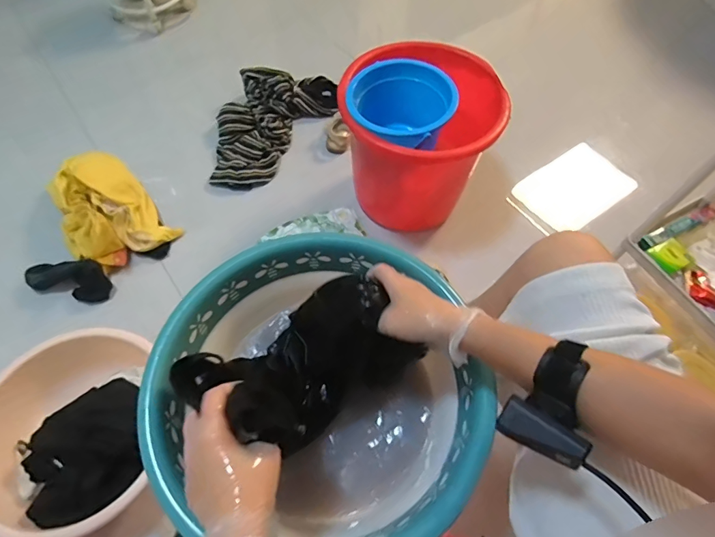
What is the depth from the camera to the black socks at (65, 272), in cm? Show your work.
Edges: (26, 282), (111, 282)
Physical size across the line of sight ≈ 18.3 cm
Size in the image = 111 - 26 = 85 px
Focal length ≈ 430 px
Distance from the camera = focal length × physical size / size in the image = 430 × 18.3 / 85 = 92.6 cm
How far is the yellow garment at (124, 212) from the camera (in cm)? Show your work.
Edges: (67, 159), (147, 251)
Physical size across the line of sight ≈ 27.7 cm
Size in the image = √((147 - 67)² + (251 - 159)²) = 122 px
Distance from the camera = focal length × physical size / size in the image = 430 × 27.7 / 122 = 97.6 cm
